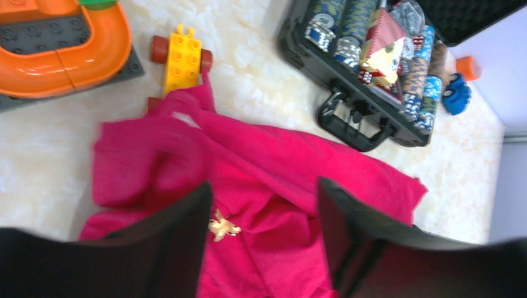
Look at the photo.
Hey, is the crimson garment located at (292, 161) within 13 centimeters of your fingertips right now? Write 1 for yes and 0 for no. 0
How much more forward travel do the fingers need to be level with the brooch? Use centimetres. about 4.9 centimeters
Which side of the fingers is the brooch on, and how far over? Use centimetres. left 5.3 centimeters
